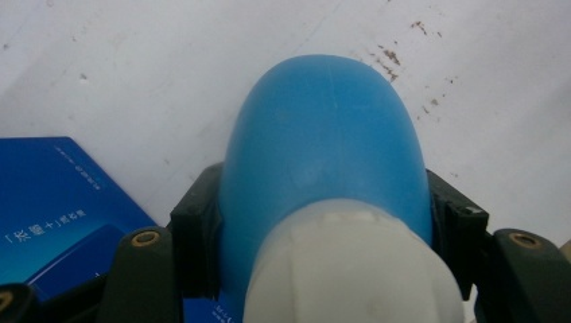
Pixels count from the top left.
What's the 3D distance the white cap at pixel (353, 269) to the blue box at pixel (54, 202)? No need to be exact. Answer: 214mm
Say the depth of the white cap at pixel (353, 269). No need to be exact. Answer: 54mm
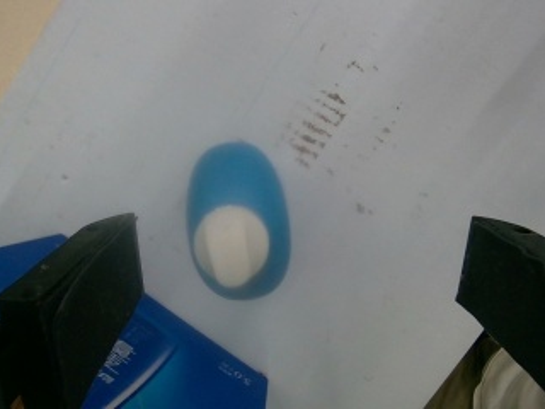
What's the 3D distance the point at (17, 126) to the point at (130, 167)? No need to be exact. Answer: 117mm
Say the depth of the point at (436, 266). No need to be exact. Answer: 350mm
